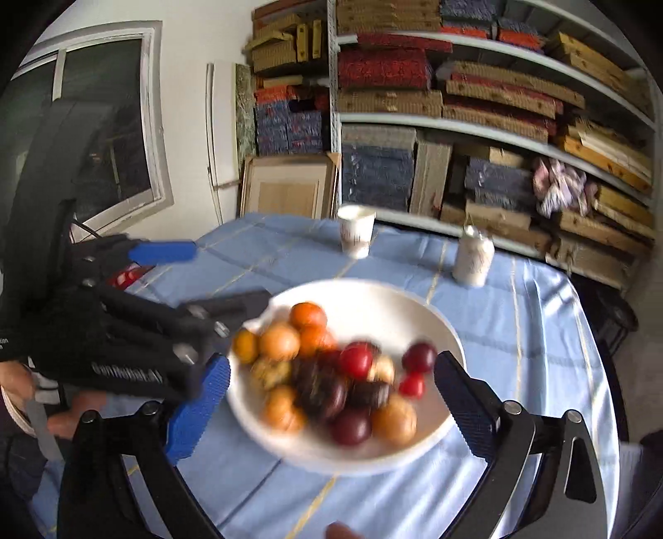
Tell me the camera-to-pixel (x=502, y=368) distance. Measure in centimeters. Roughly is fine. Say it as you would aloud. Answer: twenty-six centimetres
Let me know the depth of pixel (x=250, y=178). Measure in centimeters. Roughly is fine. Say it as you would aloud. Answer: one hundred forty-four centimetres
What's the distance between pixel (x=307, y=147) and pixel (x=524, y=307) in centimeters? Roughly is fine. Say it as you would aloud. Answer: one hundred forty centimetres
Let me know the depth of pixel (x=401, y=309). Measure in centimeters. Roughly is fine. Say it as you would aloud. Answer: thirty-three centimetres
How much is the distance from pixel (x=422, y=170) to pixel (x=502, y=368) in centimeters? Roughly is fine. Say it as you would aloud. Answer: one hundred thirteen centimetres
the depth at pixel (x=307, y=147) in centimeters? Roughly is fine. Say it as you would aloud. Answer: one hundred thirty-six centimetres
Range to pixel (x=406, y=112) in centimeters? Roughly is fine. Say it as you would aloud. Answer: ninety-seven centimetres
